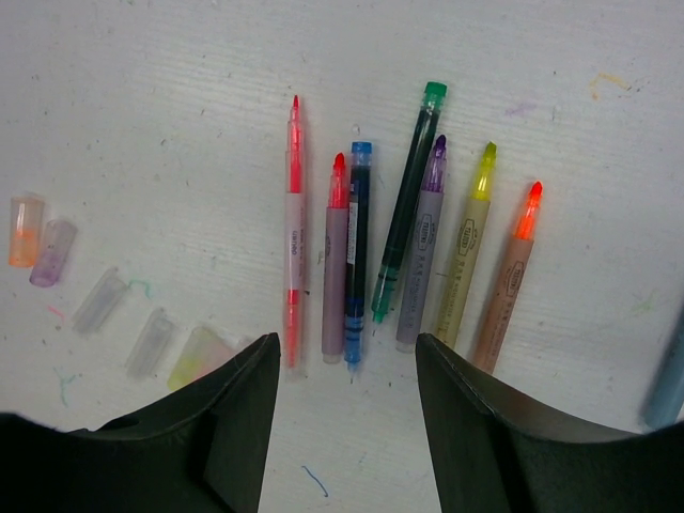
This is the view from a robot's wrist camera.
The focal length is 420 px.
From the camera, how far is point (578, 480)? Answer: 4.8 cm
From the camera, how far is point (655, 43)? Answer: 17.2 cm
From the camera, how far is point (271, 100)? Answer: 20.1 cm
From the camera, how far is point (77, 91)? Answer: 21.6 cm
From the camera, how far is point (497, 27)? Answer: 18.0 cm
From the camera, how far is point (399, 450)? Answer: 23.1 cm
